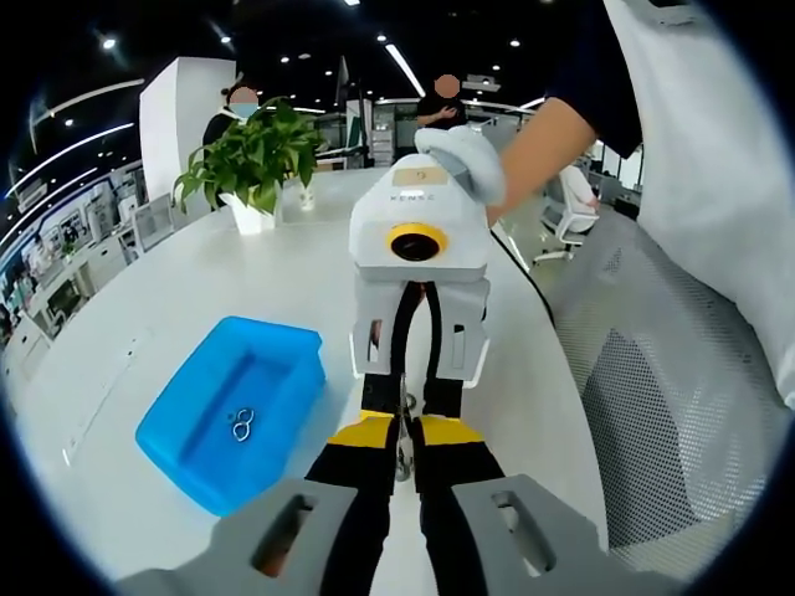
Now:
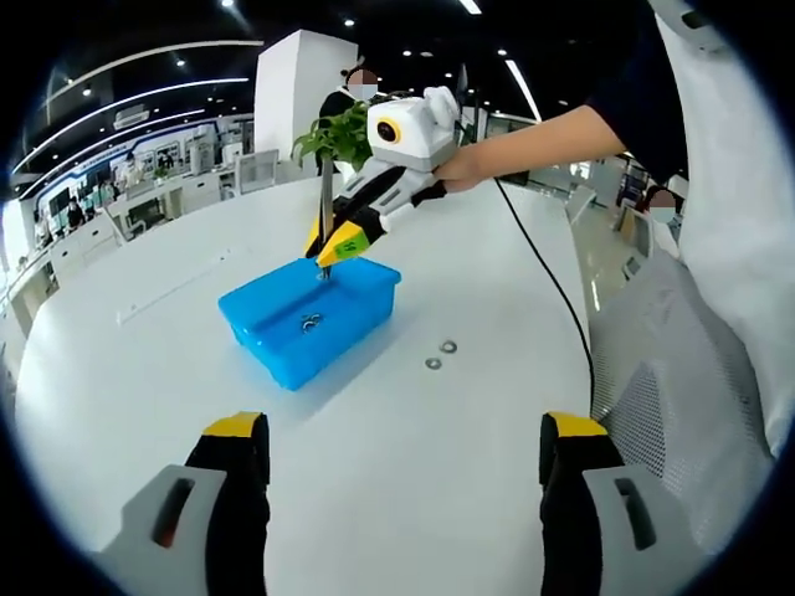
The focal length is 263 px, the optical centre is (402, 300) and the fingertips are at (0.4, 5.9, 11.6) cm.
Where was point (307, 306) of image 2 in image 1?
[229, 398]
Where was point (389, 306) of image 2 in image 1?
[320, 374]
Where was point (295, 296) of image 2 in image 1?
[211, 390]
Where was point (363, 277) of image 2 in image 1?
[278, 345]
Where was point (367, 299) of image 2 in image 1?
[293, 374]
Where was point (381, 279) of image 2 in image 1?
[300, 345]
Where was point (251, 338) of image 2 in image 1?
[181, 471]
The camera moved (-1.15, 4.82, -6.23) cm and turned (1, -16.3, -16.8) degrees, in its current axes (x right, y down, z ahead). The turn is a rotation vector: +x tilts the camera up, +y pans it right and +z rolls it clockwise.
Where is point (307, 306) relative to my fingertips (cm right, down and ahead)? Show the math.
Match in image 1: (229, 398)
Lens distortion: too large to triangulate
Estimated depth ≈ 30.8 cm
Right of the camera ≈ -11.7 cm
Down from the camera ≈ 0.7 cm
Offset = (right, down, depth) − fingertips = (-11.7, 0.7, 30.8) − (0.4, 5.9, 11.6) = (-12.1, -5.2, 19.2) cm
Would closing now pinch that exact spot? no
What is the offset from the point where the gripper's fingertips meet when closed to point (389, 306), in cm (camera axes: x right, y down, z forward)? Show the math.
Match in image 1: (320, 374)
Lens distortion: small
Without the rotation = (320, 374) rotated by (-1, 16.3, 16.8) degrees = (379, 360)
Disparity in y = 360 − 306 = 54 px
Pixels from centre = 360 − 300 = 60 px
Depth = (focal length × move down − pixels from centre × move ahead) ÷ disparity = (263 × 4.82 − 60 × (-6.23)) ÷ 54 = (1267.66 − (-373.8)) ÷ 54 = 1641.46 ÷ 54 = 30.4 cm
Right of the camera = (x − centre x) × depth ÷ focal length = (389 − 402) × 30.4 ÷ 263 = -1.5 cm
Down from the camera = (y − centre y) × depth ÷ focal length = (306 − 300) × 30.4 ÷ 263 = 0.7 cm
Offset = (right, down, depth) − fingertips = (-1.5, 0.7, 30.4) − (0.4, 5.9, 11.6) = (-1.9, -5.2, 18.8) cm
Would closing now pinch that exact spot? no
